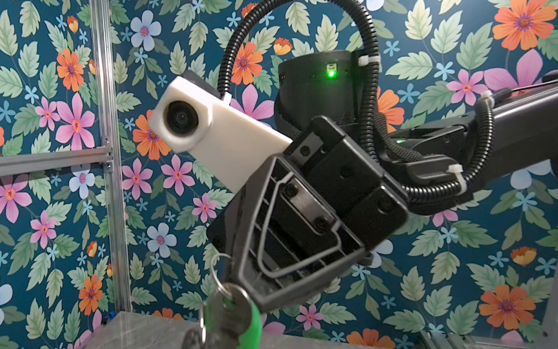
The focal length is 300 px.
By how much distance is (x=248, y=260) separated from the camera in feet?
0.398

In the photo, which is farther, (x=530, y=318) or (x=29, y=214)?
(x=530, y=318)

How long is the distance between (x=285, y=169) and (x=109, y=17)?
78.3 cm

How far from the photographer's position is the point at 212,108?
0.602ft

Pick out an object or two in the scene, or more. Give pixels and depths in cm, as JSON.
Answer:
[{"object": "green-tagged key", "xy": [247, 337], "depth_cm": 10.5}]

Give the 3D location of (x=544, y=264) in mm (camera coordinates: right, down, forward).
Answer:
(484, 159, 717)

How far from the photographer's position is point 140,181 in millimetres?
747

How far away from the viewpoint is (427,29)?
0.672m

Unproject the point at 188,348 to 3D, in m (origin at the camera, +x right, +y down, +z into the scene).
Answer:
(-0.026, 0.045, 0.081)

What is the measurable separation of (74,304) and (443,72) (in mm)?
901

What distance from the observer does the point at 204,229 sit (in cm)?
75.2

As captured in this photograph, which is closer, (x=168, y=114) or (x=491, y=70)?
(x=168, y=114)

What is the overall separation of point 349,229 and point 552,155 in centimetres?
23.8

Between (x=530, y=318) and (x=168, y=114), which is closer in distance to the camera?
(x=168, y=114)

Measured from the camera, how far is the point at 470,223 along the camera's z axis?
0.716 m

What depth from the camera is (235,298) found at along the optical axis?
10.6cm

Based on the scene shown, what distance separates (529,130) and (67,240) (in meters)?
0.742

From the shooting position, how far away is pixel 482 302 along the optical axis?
734 millimetres
